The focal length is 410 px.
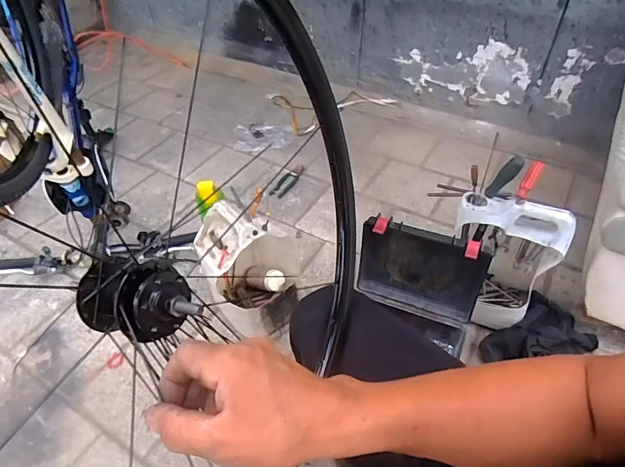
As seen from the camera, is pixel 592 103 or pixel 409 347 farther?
pixel 592 103

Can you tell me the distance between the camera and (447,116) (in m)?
1.737

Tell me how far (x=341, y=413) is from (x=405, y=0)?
165.8cm

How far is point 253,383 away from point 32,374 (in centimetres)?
96.9

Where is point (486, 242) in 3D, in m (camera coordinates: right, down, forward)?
(0.447, 0.022, 1.063)

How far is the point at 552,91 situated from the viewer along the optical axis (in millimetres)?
1468

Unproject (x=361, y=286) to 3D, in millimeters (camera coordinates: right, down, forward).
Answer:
(125, 136, 1061)

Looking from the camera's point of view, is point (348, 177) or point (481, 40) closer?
point (348, 177)

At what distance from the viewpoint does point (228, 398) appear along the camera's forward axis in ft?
0.939

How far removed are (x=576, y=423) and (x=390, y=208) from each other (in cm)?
107.3

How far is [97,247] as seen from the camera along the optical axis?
1.224 meters

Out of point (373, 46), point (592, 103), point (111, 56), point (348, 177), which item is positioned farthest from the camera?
point (111, 56)

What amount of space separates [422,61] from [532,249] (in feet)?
3.281

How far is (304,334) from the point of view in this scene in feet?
1.838

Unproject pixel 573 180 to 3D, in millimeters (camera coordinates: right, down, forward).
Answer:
(890, -180, 1414)

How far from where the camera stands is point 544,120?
1520 millimetres

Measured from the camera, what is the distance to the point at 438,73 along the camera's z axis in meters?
1.654

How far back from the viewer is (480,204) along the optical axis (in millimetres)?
944

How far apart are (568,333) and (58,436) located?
1174 millimetres

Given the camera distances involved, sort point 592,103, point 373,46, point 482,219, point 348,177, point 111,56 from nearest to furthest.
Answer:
point 348,177 < point 482,219 < point 592,103 < point 373,46 < point 111,56

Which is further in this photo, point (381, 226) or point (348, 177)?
point (381, 226)

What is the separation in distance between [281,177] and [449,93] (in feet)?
2.513

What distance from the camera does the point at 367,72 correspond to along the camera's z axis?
1.813 metres
